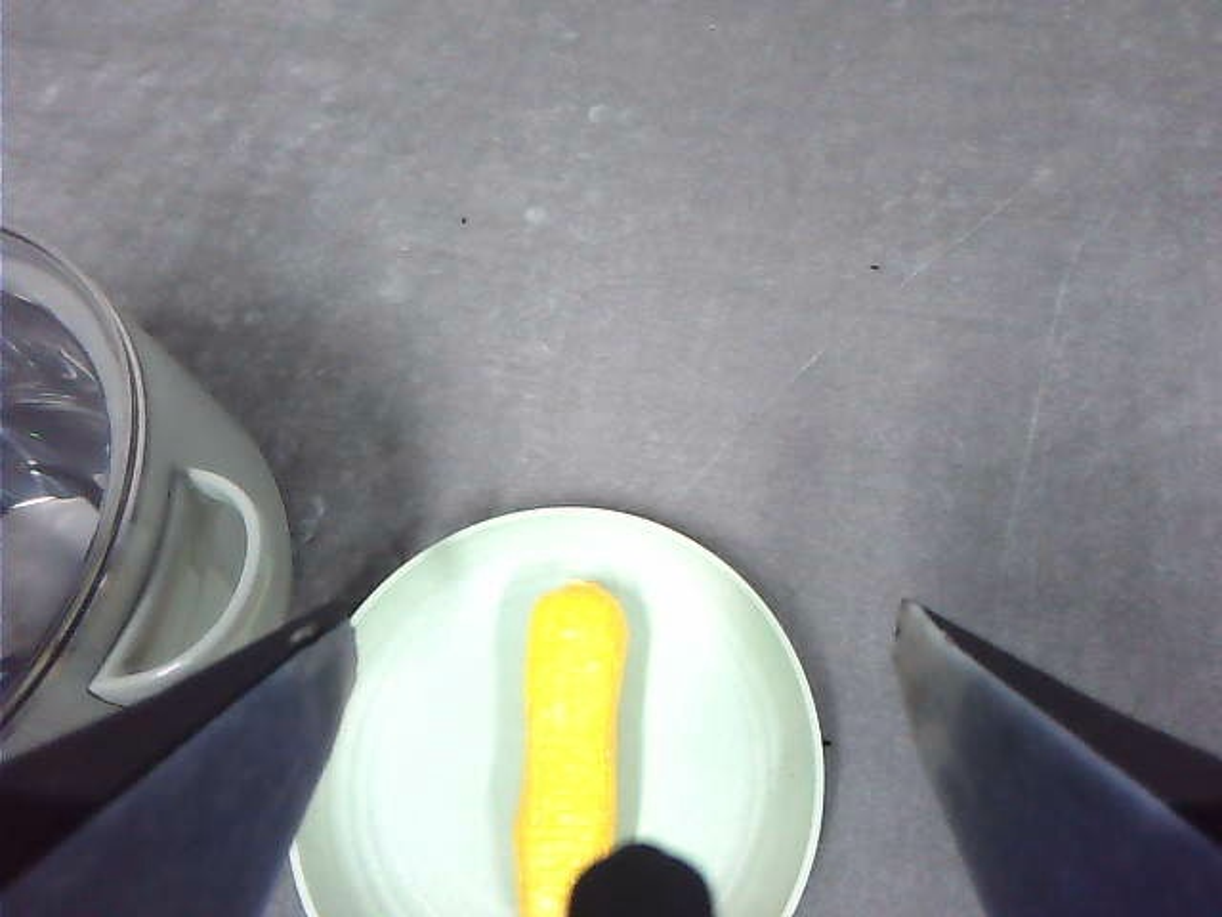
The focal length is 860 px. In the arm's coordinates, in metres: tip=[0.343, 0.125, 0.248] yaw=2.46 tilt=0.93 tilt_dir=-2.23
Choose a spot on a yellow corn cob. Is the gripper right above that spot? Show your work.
Yellow corn cob: at (579, 629)
Going straight down, the gripper lands at: (631, 841)
Gap right in the image ≈ -0.020 m
Gap up in the image ≈ 0.067 m
Image right, in the arm's axes = (cos(yaw), sin(yaw)) = (cos(2.46), sin(2.46)) = (-0.777, 0.630)
Image up, in the arm's axes = (-sin(yaw), cos(yaw)) = (-0.630, -0.777)
Move = gap right × image right + gap up × image up = -0.020 × (-0.777, 0.630) + 0.067 × (-0.630, -0.777) = (-0.027, -0.065) m
Goal = tip + move = (0.343, 0.125) + (-0.027, -0.065) = (0.316, 0.060) m
Length of the move = √((-0.027)² + (-0.065)²) = 0.070 m
Lined up (within 0.02 m)? 0.070 ≥ 0.02, so no
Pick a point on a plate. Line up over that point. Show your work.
Plate: at (405, 835)
Going straight down, the gripper lands at: (631, 841)
Gap right in the image ≈ -0.087 m
Gap up in the image ≈ 0.002 m
Image right, in the arm's axes = (cos(yaw), sin(yaw)) = (cos(2.46), sin(2.46)) = (-0.777, 0.630)
Image up, in the arm's axes = (-sin(yaw), cos(yaw)) = (-0.630, -0.777)
Move = gap right × image right + gap up × image up = -0.087 × (-0.777, 0.630) + 0.002 × (-0.630, -0.777) = (0.066, -0.056) m
Goal = tip + move = (0.343, 0.125) + (0.066, -0.056) = (0.409, 0.069) m
Length of the move = √(0.066² + (-0.056)²) = 0.087 m
Already lined up (within 0.02 m)? 0.087 ≥ 0.02, so no
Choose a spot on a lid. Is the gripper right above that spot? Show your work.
Lid: at (65, 352)
Going straight down, the gripper lands at: (631, 841)
Gap right in the image ≈ -0.218 m
Gap up in the image ≈ 0.159 m
Image right, in the arm's axes = (cos(yaw), sin(yaw)) = (cos(2.46), sin(2.46)) = (-0.777, 0.630)
Image up, in the arm's axes = (-sin(yaw), cos(yaw)) = (-0.630, -0.777)
Move = gap right × image right + gap up × image up = -0.218 × (-0.777, 0.630) + 0.159 × (-0.630, -0.777) = (0.069, -0.261) m
Goal = tip + move = (0.343, 0.125) + (0.069, -0.261) = (0.412, -0.136) m
Length of the move = √(0.069² + (-0.261)²) = 0.270 m
Lined up (within 0.02 m)? 0.270 ≥ 0.02, so no
